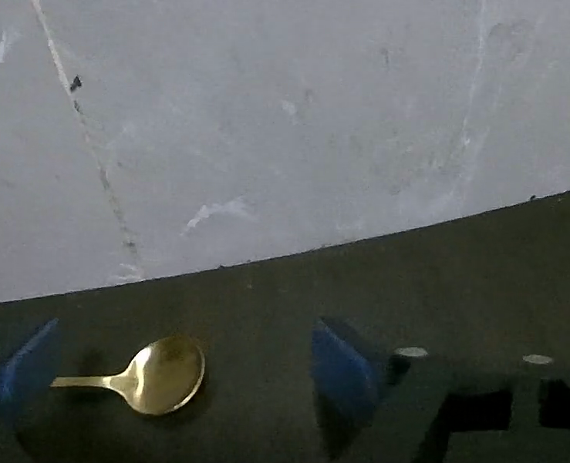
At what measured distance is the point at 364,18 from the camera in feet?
0.531

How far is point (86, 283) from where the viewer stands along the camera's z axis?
0.215m

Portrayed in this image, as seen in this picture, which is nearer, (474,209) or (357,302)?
(357,302)

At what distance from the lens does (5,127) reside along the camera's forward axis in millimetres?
167

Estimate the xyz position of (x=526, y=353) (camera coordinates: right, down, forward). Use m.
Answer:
(0.076, 0.038, 0.165)

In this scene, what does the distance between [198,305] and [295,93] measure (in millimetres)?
81

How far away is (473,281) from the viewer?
190 mm

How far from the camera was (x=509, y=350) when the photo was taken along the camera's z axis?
0.550 feet

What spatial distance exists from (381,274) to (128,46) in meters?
0.114

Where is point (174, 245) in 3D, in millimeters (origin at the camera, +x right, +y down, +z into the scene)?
(-40, 5, 207)

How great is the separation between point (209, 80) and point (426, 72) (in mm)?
70

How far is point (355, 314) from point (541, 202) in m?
0.091

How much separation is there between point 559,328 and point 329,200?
92 mm

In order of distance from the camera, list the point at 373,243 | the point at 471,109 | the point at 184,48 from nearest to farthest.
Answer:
the point at 184,48, the point at 471,109, the point at 373,243

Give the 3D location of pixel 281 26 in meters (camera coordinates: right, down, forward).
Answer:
(0.000, -0.059, 0.160)

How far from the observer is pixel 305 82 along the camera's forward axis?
6.82 inches

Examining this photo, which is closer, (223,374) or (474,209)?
(223,374)

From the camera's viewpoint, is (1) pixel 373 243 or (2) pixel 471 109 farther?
(1) pixel 373 243

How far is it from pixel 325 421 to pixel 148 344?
0.068 meters

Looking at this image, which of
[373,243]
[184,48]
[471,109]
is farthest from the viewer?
[373,243]

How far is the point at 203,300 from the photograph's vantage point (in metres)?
0.204

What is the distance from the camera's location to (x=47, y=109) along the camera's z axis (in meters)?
0.166

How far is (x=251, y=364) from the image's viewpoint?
179mm
